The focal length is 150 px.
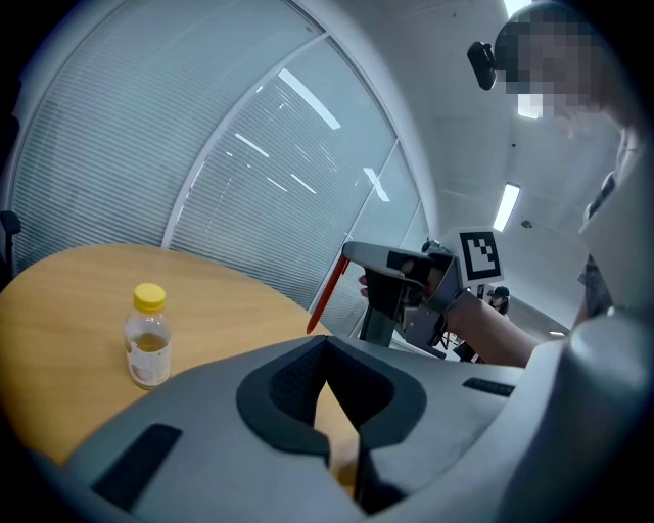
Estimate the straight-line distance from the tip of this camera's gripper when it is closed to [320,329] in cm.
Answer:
61.1

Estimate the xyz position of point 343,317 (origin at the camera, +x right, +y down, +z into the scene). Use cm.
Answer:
(20.9, 68.6, 183.4)

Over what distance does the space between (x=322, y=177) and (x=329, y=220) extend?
0.316 meters

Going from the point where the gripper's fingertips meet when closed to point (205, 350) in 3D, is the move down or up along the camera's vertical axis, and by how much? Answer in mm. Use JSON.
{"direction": "down", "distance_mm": 147}

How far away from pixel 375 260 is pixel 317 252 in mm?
1028

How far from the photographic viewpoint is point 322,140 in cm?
84.3

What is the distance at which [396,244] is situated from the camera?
2042 millimetres

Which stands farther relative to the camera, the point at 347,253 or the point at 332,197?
the point at 332,197

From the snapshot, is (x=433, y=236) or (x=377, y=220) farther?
(x=433, y=236)

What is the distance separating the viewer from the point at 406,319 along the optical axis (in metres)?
0.158

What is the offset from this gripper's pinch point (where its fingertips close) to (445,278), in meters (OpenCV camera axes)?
(0.110, -0.037, 0.022)

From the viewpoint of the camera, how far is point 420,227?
8.087ft

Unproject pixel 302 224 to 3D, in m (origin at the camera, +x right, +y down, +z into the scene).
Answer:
(-0.160, -0.251, 1.008)

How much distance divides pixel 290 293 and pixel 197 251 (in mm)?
705

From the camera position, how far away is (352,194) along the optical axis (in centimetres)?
117.9

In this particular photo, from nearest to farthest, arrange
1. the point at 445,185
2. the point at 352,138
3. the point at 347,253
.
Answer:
1. the point at 347,253
2. the point at 352,138
3. the point at 445,185

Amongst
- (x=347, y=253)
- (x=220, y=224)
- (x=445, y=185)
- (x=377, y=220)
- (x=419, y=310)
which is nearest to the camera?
(x=419, y=310)

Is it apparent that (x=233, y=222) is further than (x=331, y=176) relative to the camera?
No

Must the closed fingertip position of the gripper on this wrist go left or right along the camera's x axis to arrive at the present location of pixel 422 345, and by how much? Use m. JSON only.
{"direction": "right", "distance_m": 0.105}

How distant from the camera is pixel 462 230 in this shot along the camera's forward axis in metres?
0.131

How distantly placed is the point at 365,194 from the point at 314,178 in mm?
550

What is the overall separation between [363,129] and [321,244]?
3.265 ft

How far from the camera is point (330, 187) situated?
102.7cm

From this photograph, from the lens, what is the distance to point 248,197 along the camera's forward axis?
733 mm

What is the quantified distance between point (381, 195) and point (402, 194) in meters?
0.464

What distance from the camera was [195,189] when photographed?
0.552m

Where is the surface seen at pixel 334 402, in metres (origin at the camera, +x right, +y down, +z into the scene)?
(0.020, 0.360, 0.311)
